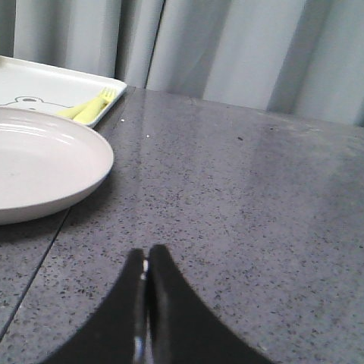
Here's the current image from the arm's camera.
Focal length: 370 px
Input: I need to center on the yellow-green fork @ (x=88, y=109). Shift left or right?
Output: Left.
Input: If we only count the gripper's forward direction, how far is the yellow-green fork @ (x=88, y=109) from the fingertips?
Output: Roughly 390 millimetres.
